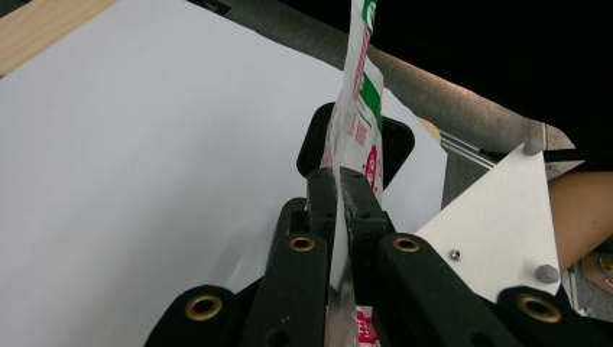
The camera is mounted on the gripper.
(1) Please compare the spot at <207, 180> and the spot at <378, 250> and say which is nearer to the camera.
Solution: the spot at <378, 250>
(2) distance from camera to the spot at <253, 184> in centimeters?
Solution: 34.3 cm
(3) What's the length of the vector from the spot at <253, 184> to the spot at <207, 180> in centimeters?
Solution: 4.9 cm
(4) Need depth of the spot at <324, 263> from the camera. Report lengths in centimeters.
Solution: 6.5 cm
(5) Out of the spot at <398, 308> and the spot at <136, 127>, which is closer in?
Solution: the spot at <398, 308>
(6) For this image, is the spot at <161, 148> less than 20 cm away from the camera? (Y/N)
Solution: N
